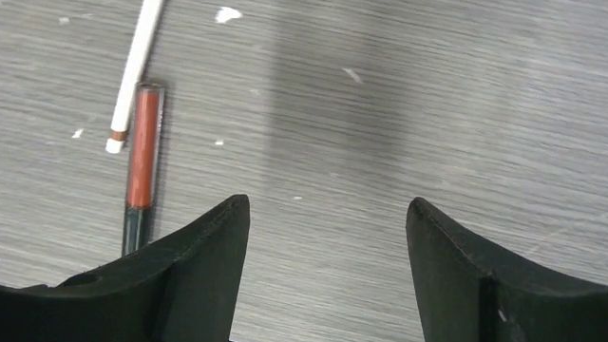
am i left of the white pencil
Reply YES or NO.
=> NO
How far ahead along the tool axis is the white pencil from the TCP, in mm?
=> 80mm
